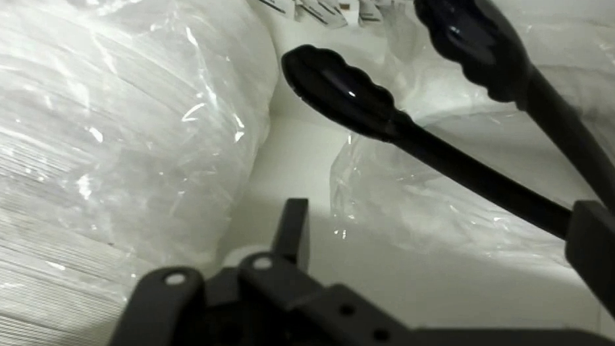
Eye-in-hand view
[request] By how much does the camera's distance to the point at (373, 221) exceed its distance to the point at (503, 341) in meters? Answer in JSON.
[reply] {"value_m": 0.295}
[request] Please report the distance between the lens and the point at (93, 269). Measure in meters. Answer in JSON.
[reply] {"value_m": 0.233}
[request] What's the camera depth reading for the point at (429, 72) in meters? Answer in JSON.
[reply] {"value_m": 0.277}
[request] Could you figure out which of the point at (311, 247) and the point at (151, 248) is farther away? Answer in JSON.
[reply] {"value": "point at (311, 247)"}
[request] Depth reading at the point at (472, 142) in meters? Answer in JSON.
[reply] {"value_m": 0.297}
